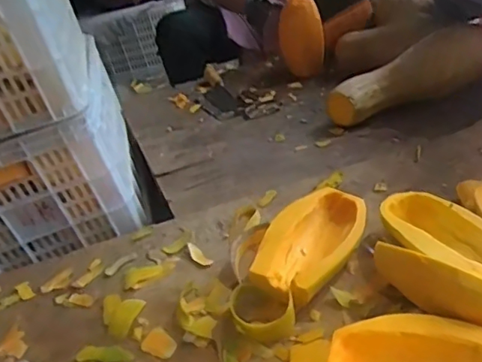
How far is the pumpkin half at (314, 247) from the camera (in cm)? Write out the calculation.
Edges: (337, 189), (280, 296)
Actual size ≈ 18.2 cm
Size in the image = √((337 − 280)² + (296 − 189)²) = 121 px
Focal length ≈ 560 px
Depth = focal length × actual size ÷ size in the image = 560 × 18.2 ÷ 121 = 84.2 cm
